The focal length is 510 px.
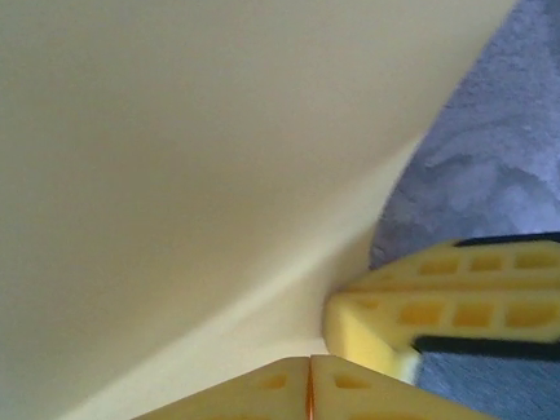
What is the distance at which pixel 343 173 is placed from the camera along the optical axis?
12.3 cm

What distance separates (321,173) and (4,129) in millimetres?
66

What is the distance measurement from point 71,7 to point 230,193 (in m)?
0.045

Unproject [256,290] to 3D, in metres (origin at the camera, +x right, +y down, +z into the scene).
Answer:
(-0.005, 0.018, 0.119)

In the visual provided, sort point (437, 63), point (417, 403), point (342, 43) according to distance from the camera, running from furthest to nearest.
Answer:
1. point (437, 63)
2. point (342, 43)
3. point (417, 403)

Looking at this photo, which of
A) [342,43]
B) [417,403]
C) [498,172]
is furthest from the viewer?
[498,172]

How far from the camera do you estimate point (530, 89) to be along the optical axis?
0.161 meters

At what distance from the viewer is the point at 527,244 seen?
126 mm

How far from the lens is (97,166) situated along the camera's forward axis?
0.088m

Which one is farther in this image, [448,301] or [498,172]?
[498,172]

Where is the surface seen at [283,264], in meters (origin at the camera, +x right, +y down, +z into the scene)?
(0.001, 0.013, 0.121)

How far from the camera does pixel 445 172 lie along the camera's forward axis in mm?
148

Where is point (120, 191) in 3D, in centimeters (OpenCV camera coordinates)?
(-2.8, -0.3, 9.2)

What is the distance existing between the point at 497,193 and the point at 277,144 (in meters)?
0.095

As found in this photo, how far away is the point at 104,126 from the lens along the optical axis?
0.284ft

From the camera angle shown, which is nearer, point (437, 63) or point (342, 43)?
point (342, 43)

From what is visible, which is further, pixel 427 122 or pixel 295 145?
pixel 427 122

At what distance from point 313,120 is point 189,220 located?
0.035 meters

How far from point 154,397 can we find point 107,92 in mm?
66

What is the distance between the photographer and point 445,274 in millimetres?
127

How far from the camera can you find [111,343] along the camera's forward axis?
101 millimetres

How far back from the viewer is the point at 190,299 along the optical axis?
109 millimetres

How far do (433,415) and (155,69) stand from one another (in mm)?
70
